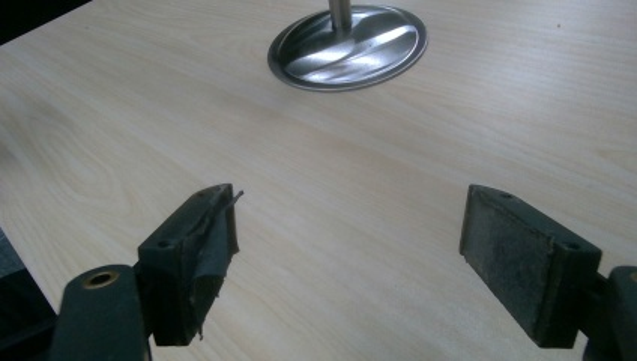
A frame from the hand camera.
Can you see the polished steel utensil stand? (Y/N)
Y.
